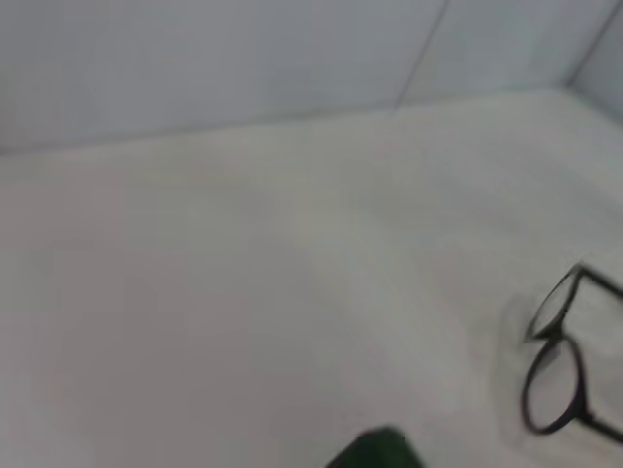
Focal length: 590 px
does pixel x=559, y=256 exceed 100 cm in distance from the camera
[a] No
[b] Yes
a
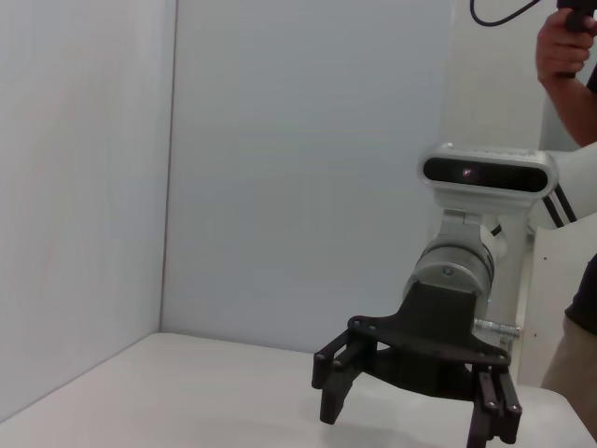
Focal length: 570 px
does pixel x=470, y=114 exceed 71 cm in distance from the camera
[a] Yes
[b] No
a
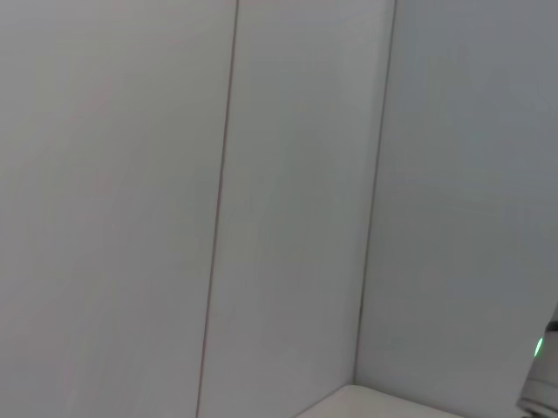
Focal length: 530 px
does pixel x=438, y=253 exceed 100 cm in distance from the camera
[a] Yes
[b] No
b
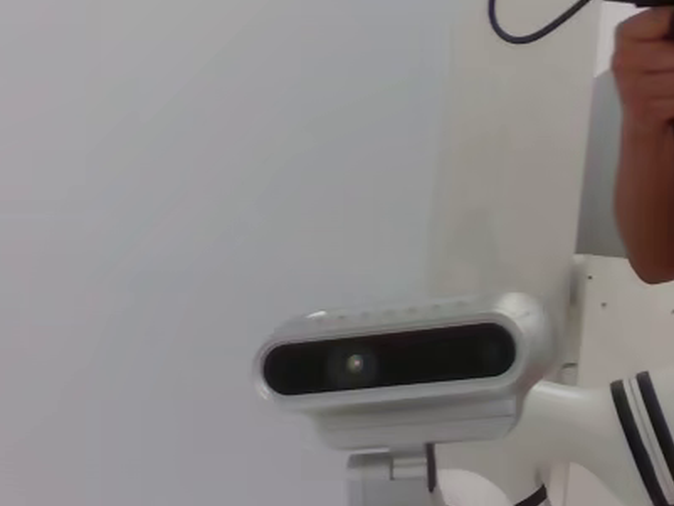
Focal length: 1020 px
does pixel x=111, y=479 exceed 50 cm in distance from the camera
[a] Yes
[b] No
a
